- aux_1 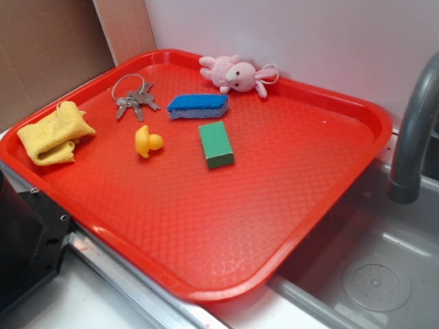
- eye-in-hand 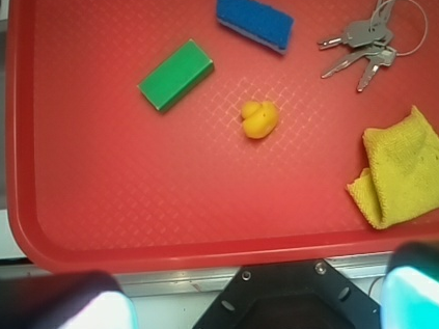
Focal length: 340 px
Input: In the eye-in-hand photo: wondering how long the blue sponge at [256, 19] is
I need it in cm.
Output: Approximately 7.0 cm
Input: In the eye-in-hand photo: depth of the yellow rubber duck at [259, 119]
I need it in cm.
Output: Approximately 26.4 cm
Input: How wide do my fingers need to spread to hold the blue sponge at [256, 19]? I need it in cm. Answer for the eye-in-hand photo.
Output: Approximately 3.1 cm
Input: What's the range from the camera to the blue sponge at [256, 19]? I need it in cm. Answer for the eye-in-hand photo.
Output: Approximately 28.1 cm
